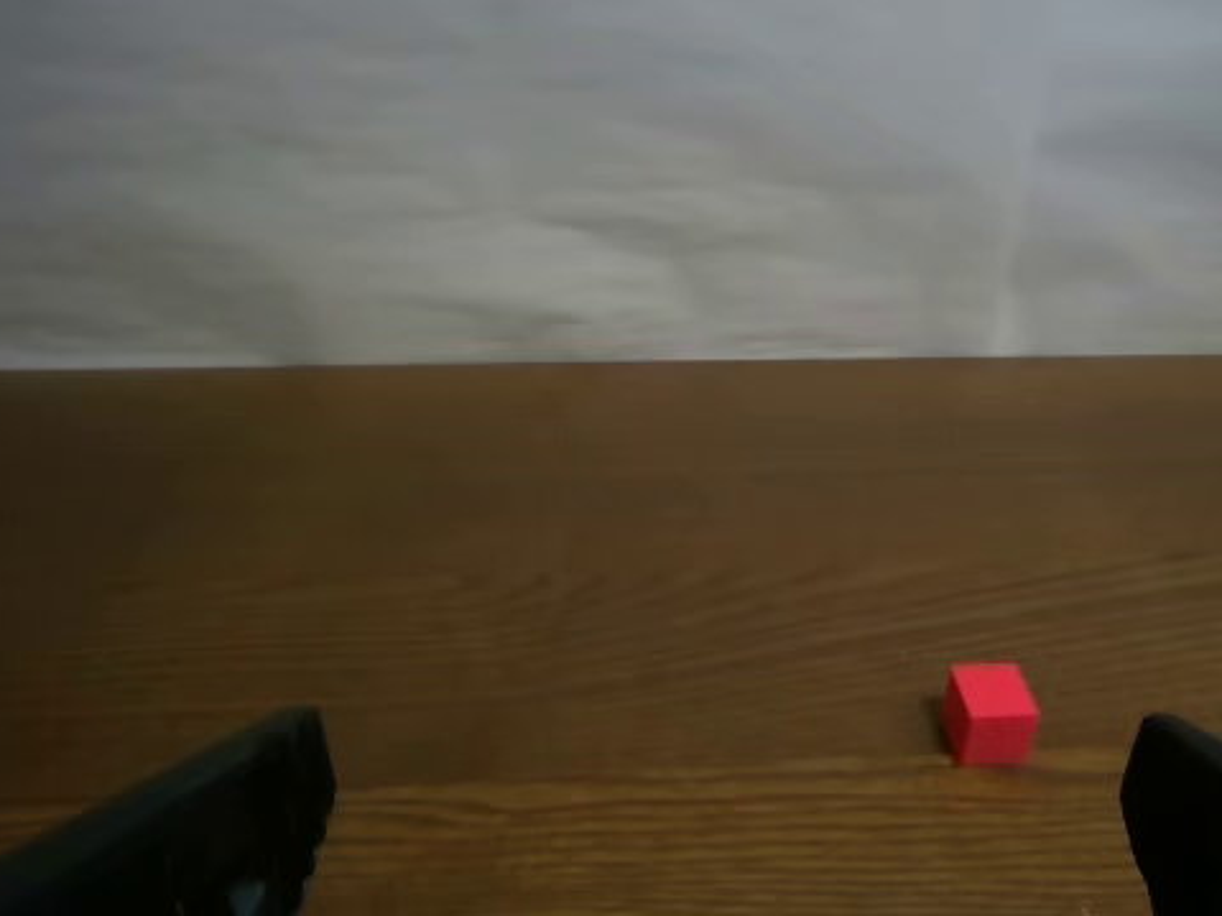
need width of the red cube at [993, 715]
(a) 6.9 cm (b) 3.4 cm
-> b
